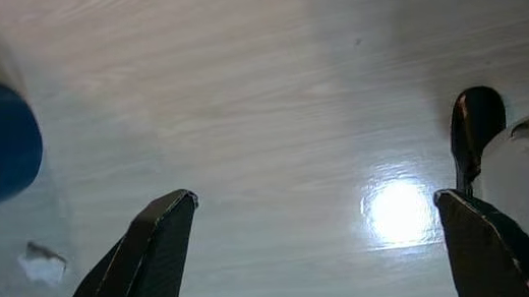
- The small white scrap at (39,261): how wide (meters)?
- 0.086 m.
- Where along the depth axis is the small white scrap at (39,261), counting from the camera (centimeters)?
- 76.4 cm.
